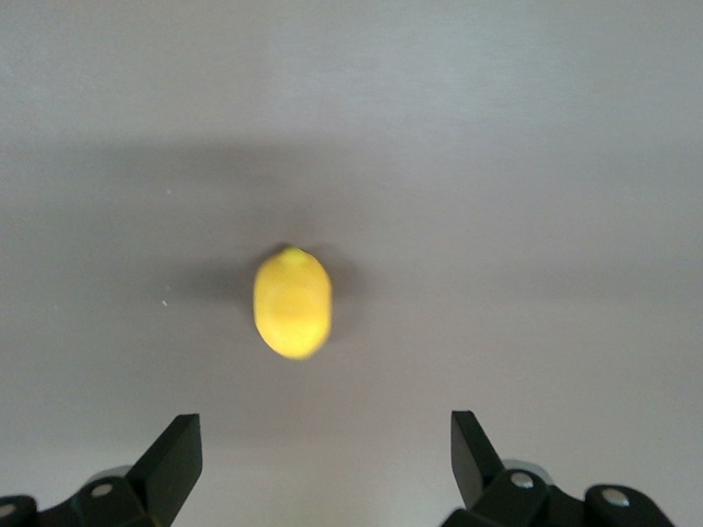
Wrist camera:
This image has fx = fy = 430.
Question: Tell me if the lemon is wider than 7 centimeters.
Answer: No

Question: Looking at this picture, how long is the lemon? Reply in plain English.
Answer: It's about 8.7 centimeters long.

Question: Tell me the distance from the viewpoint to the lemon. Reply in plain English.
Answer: Approximately 31.1 centimeters.

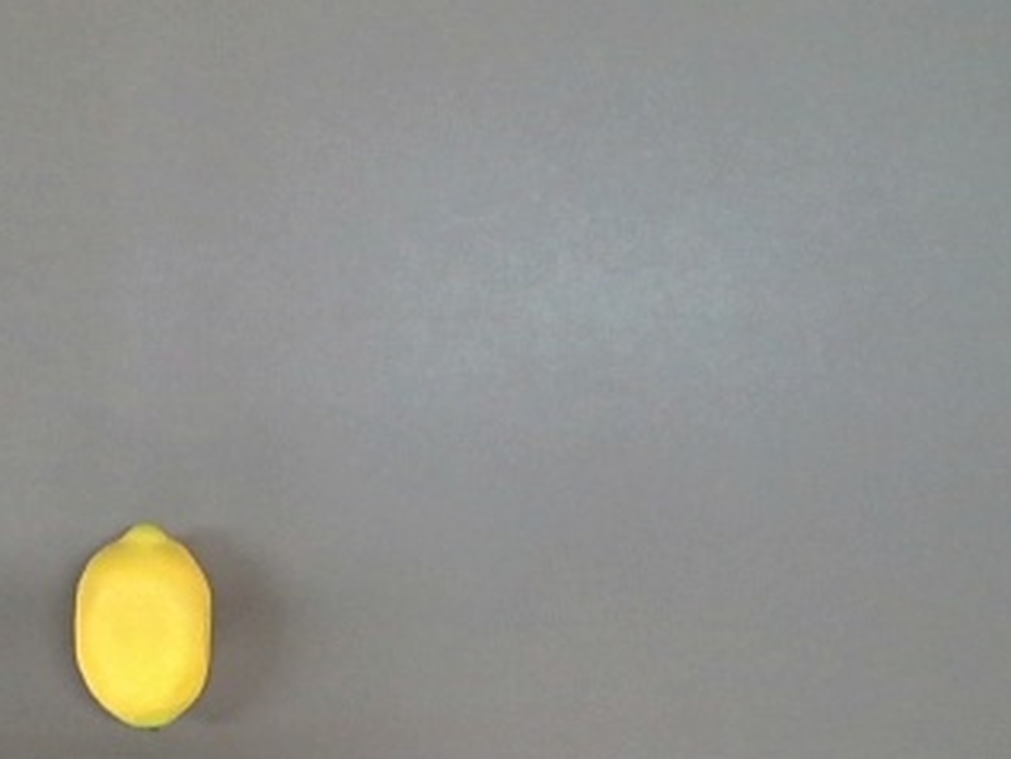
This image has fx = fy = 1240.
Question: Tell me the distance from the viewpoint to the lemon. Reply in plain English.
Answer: Approximately 53.3 centimeters.

